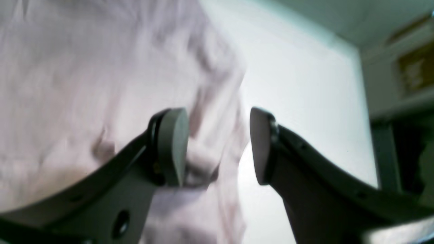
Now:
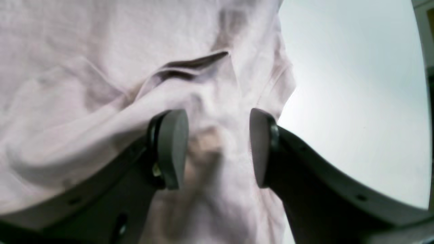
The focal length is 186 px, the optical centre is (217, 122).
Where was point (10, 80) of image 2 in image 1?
[53, 140]
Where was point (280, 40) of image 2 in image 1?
[240, 108]
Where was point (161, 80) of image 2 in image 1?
hidden
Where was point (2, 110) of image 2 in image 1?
[45, 160]
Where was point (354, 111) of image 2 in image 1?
hidden
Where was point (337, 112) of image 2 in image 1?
hidden
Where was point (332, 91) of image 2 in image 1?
hidden
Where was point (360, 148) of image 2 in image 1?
hidden
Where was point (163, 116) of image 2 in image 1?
on the gripper
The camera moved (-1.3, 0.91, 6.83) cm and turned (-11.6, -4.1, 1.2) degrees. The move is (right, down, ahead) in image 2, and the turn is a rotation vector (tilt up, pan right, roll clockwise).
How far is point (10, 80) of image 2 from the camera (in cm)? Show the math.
Same point in image 1: (53, 140)
Lens distortion: too large to triangulate
Depth ≈ 10.8 cm
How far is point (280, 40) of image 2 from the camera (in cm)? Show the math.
Same point in image 1: (240, 108)
Lens distortion: small
Corrected for the turn = (240, 108) rotated by (11.6, 4.1, -1.2) degrees = (254, 68)
Parallax in y = 68 − 40 = 28 px
Pixels from centre = 68 − 122 = -54 px
Depth = (focal length × move down − pixels from centre × move ahead) ÷ parallax = (186 × 0.91 − (-54) × 6.83) ÷ 28 = (169.26 − (-368.82)) ÷ 28 = 538.08 ÷ 28 = 19.2 cm
